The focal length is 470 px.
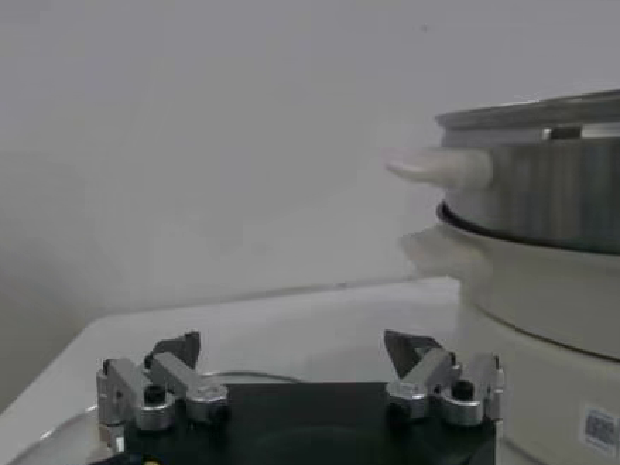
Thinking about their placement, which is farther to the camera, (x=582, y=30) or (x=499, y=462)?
(x=582, y=30)

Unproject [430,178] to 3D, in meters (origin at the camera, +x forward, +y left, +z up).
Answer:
(0.298, -0.074, 0.034)

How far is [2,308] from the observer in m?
0.633

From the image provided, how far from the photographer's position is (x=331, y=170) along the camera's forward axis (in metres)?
0.622

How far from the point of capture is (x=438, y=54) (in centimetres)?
59.7

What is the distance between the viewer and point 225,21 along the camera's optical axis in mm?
570

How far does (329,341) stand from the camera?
1.640 feet

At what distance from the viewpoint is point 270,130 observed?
604 millimetres

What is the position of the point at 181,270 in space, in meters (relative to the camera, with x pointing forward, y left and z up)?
(0.640, 0.182, -0.053)

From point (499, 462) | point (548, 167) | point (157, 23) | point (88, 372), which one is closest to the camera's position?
point (548, 167)

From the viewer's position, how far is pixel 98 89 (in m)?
0.576

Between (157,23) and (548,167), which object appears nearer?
(548,167)

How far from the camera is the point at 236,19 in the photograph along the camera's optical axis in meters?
0.570

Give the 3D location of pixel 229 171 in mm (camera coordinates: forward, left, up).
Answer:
(613, 109, 81)

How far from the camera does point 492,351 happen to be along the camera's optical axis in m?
0.315

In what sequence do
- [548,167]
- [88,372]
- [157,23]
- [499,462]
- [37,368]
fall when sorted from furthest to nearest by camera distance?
[37,368] → [157,23] → [88,372] → [499,462] → [548,167]

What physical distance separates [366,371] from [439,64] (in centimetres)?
39.4

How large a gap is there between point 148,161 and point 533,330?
1.620ft

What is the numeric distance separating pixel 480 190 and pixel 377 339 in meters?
0.246

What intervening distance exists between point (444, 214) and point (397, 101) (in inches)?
11.66

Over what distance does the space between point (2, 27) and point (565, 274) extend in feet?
2.175

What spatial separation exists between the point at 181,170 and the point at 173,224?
7.5 cm

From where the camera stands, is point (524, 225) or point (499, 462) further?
point (499, 462)
